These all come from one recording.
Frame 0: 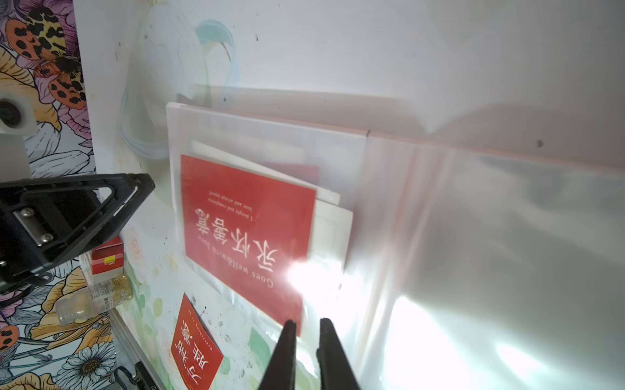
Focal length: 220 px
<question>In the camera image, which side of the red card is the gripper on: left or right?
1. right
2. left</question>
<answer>1.</answer>
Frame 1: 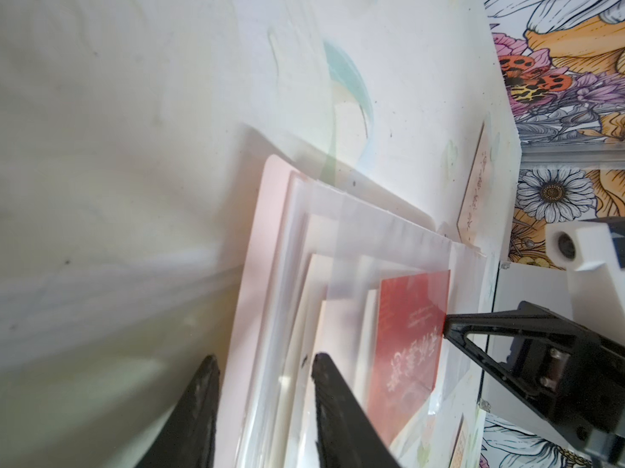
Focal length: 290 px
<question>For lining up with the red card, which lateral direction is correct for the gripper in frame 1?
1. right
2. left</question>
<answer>1.</answer>
